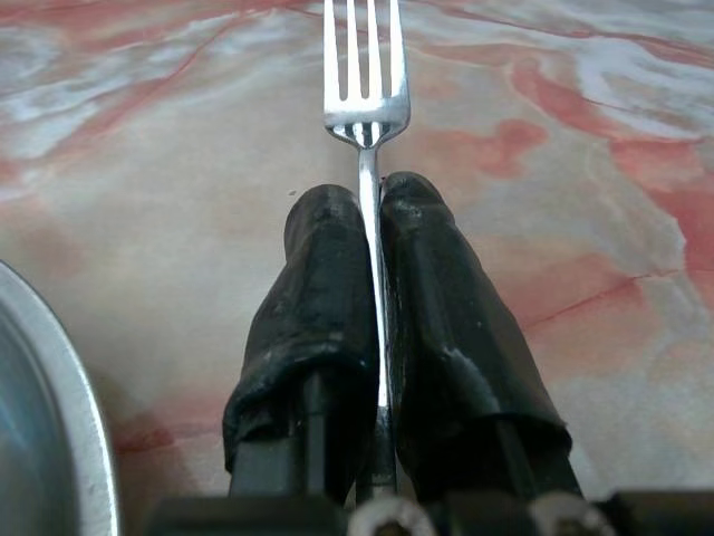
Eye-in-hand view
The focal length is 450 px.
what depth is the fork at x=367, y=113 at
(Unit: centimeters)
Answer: 12.7
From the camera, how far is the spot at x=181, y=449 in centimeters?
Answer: 9.2
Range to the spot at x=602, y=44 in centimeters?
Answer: 22.5
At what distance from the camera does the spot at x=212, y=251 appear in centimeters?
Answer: 12.6
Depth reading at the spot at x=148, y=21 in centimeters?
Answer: 22.9
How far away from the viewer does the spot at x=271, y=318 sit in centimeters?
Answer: 7.2
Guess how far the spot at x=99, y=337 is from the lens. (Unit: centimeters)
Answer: 10.8
